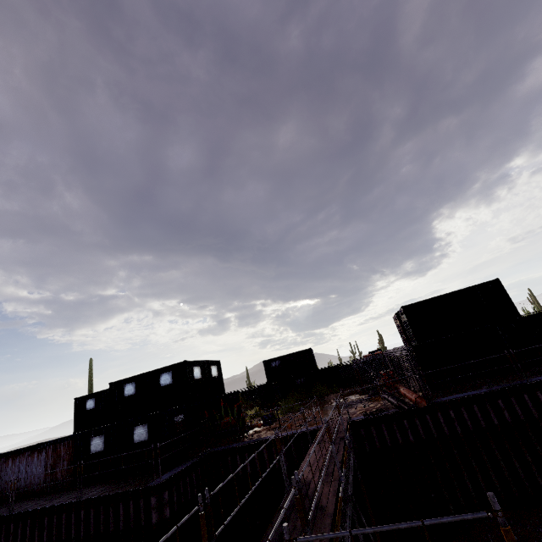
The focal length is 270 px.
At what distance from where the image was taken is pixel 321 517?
211 inches

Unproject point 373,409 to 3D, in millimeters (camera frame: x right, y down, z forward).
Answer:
(5419, 7353, 14391)

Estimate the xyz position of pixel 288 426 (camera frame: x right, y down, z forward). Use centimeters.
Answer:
(97, 871, 1520)

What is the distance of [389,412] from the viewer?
1313cm

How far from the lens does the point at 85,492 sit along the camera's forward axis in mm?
12930

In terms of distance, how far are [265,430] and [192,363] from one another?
6.33 m

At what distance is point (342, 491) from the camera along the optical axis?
6.41 meters

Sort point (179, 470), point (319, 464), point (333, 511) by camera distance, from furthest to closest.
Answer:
point (179, 470) → point (319, 464) → point (333, 511)

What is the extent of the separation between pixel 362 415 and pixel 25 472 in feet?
64.0

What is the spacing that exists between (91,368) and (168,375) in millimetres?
19135

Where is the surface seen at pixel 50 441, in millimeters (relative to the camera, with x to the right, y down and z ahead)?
(-12898, 9977, 15844)

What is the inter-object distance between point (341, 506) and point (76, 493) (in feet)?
47.8

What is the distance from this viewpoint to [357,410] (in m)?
15.1

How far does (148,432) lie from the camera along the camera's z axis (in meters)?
14.3

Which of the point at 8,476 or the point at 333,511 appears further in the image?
the point at 8,476

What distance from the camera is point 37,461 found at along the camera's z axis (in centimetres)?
1570

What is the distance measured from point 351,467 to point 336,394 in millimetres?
18815

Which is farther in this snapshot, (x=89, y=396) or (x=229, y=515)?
(x=89, y=396)

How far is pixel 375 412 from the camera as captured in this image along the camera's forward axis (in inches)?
544

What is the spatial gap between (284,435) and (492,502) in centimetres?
1371

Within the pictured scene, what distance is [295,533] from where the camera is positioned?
4.99 m

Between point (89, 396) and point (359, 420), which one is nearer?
point (359, 420)

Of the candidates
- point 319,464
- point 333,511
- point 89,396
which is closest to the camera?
point 333,511
